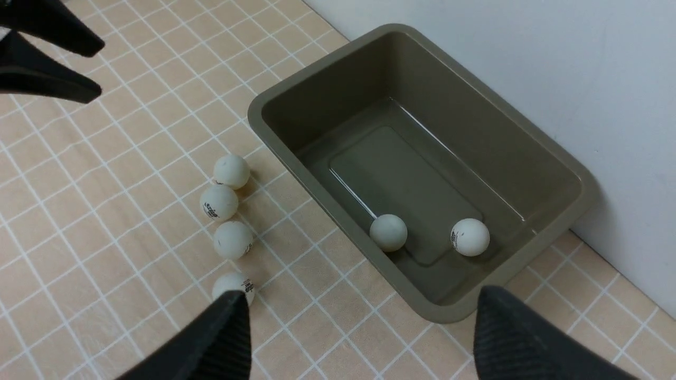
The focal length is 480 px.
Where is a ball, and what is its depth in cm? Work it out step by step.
Position in the image: (388, 233)
Edge pixels: (375, 219), (402, 246)
Size in pixels = √((402 − 375)² + (246 − 219)²) = 38 px
Real size ≈ 3.9 cm
Distance from the camera = focal length × real size / size in pixels = 480 × 3.9 / 38 = 49.3 cm
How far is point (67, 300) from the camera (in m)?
0.48
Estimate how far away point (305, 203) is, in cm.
54.4
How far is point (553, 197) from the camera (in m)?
0.50
